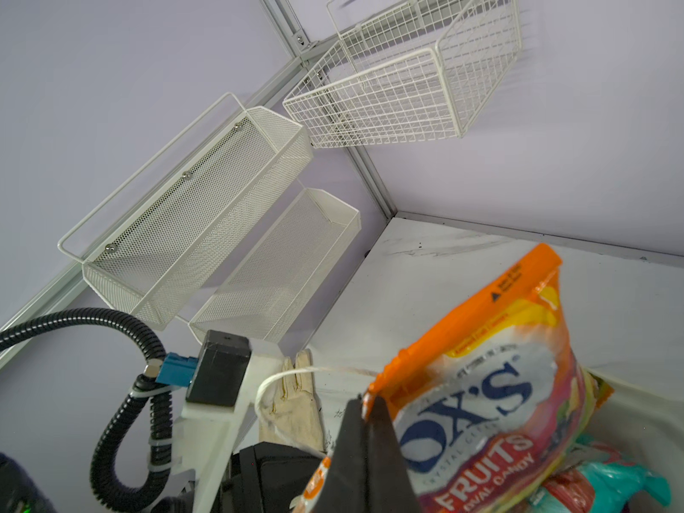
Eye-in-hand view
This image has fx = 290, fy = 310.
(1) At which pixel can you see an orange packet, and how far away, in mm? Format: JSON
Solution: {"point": [490, 381], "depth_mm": 94}
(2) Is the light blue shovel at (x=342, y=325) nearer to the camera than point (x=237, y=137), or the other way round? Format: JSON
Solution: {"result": null}
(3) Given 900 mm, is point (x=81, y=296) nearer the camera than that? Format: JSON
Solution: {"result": true}
